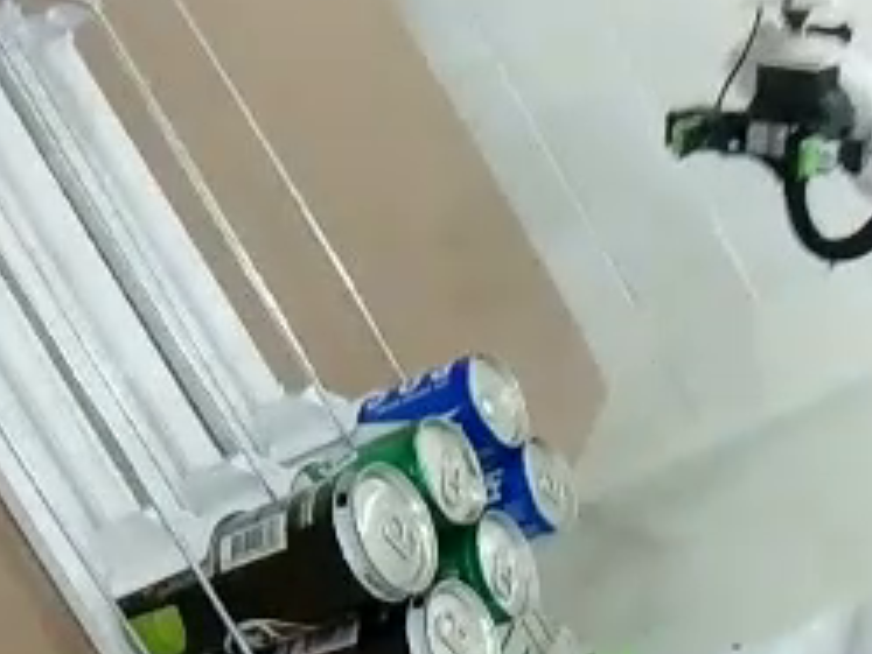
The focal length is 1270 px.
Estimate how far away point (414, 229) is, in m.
0.944
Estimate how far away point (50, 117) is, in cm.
65.0
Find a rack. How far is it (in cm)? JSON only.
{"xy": [92, 358], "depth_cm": 60.1}
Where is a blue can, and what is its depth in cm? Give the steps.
Pixel: (527, 484)
Edges: (514, 452), (555, 533)
Apparent size = sqrt((555 - 514)**2 + (533 - 452)**2) = 91 px
Physical size ~ 4.6 cm
Distance = focal length * physical size / apparent size = 1270 * 4.6 / 91 = 64.2 cm
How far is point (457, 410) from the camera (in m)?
0.599
